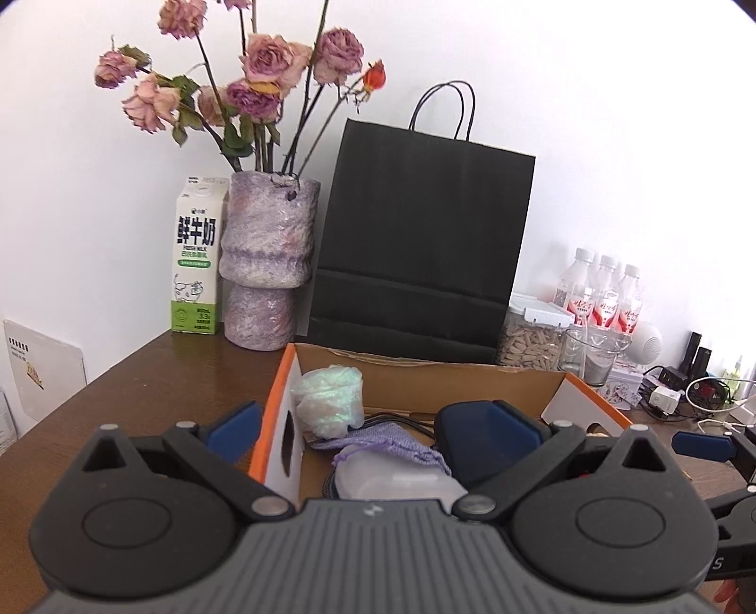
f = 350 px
the crumpled pale-green bag at (x=330, y=402) how wide
[cm]

5.6 cm

Say which is nearer to the lens: the crumpled pale-green bag at (x=330, y=402) or the brown worktop.

the crumpled pale-green bag

how far away is the brown worktop at (x=156, y=378) from the lilac drawstring bag at (x=382, y=437)
[cm]

28.9 cm

